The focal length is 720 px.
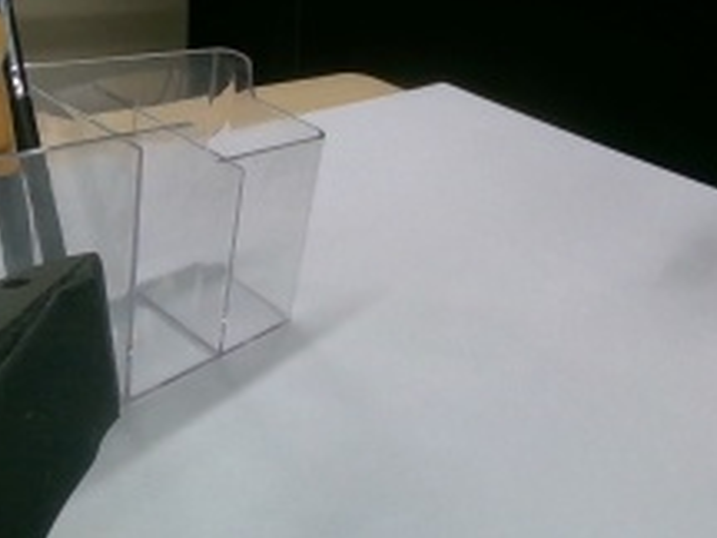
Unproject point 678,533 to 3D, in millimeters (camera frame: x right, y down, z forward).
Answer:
(110, 91, 247)

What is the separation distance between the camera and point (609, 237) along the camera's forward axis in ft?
1.464

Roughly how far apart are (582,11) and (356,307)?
0.979 metres

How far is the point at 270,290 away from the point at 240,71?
88 mm

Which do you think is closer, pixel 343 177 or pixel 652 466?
pixel 652 466

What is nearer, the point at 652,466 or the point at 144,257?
the point at 144,257

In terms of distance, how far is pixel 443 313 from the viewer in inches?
13.31

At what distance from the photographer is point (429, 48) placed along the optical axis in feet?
4.382

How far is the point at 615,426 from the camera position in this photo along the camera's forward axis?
0.953 ft

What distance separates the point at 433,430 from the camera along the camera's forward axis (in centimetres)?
26.8

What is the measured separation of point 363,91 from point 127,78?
441 millimetres

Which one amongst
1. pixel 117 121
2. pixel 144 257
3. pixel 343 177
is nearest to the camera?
pixel 144 257

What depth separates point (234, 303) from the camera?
27.0 centimetres

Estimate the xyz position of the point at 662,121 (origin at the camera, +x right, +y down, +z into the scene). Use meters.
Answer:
(0.478, -0.232, 1.102)

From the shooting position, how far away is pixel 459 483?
24.8 centimetres

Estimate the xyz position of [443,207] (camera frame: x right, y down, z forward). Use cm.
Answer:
(5.2, -3.8, 44.0)

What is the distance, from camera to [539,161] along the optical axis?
543 mm

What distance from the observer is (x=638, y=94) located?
1111 mm

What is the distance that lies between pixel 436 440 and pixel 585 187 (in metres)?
0.306

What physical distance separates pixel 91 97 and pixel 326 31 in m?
1.326

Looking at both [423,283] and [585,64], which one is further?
[585,64]

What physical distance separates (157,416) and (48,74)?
0.119 m

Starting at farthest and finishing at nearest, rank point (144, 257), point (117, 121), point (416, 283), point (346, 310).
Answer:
point (416, 283), point (346, 310), point (117, 121), point (144, 257)
